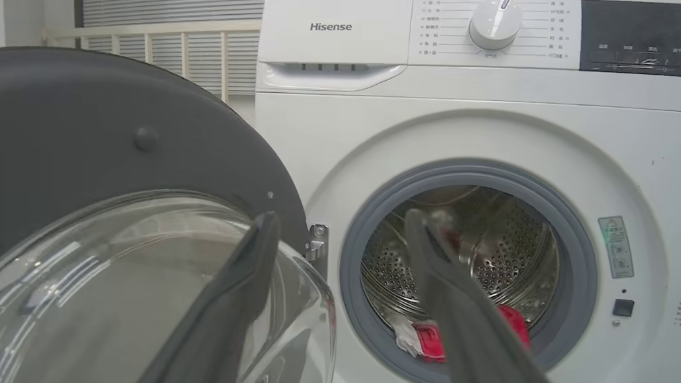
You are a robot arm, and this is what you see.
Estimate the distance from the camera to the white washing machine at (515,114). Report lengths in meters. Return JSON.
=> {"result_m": 0.379}
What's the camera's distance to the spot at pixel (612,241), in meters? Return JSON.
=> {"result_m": 0.402}
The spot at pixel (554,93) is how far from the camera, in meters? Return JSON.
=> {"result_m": 0.366}
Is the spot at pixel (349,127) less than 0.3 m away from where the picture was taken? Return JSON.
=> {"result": false}
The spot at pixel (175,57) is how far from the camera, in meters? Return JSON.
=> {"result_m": 1.142}
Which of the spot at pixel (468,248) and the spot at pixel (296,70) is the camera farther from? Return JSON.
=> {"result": "spot at pixel (468,248)"}
